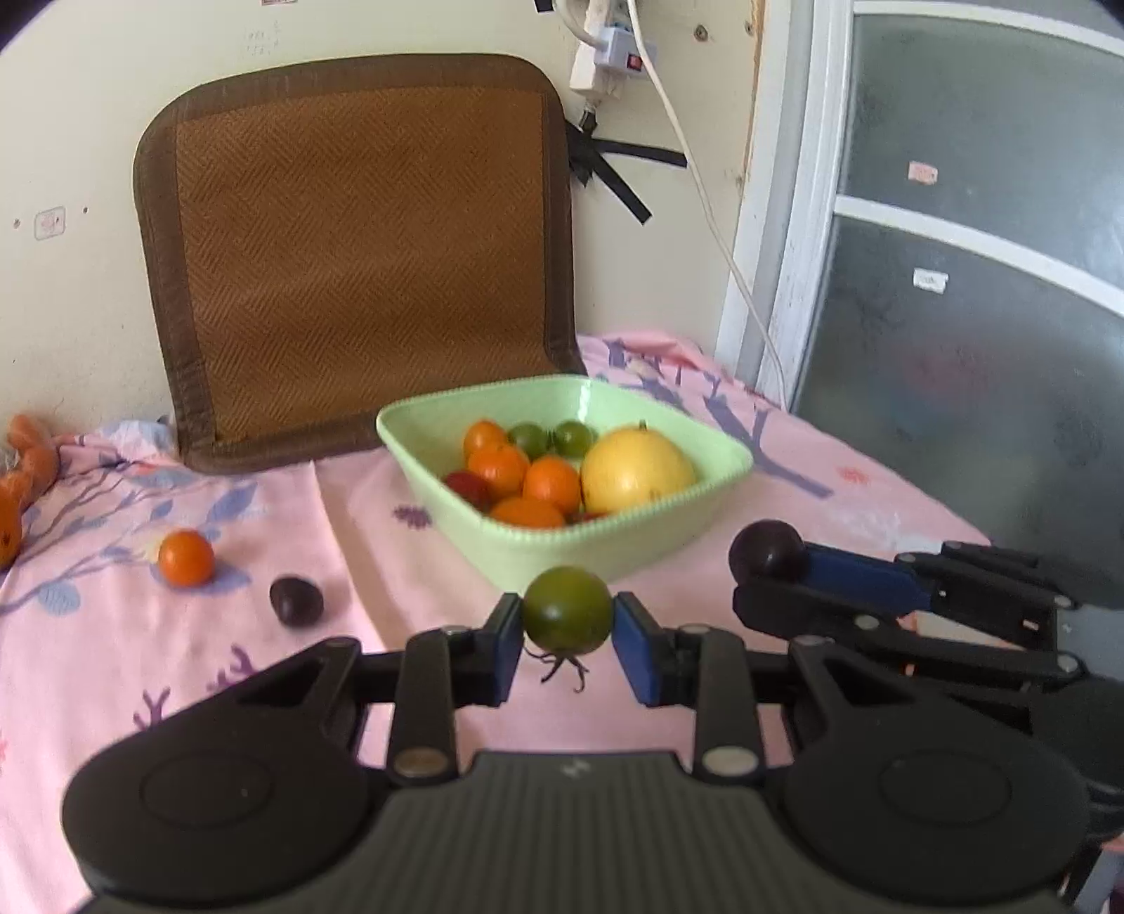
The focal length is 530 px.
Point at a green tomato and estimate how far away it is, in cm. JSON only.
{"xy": [566, 609], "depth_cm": 14.6}
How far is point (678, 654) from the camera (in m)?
0.112
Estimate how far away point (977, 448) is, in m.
0.422
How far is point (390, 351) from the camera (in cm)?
44.1
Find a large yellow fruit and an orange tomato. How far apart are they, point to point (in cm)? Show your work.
Large yellow fruit: at (636, 470), depth ≈ 26.4 cm
Orange tomato: at (185, 557), depth ≈ 20.4 cm
Offset across the image ≈ 22.8 cm
Depth offset = 26.4 − 20.4 = 6.0 cm
Total distance = √(offset across the image² + depth offset²) = √(22.8² + 6.0²) = 23.6 cm
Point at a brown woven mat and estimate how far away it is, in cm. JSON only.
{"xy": [359, 254], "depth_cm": 38.0}
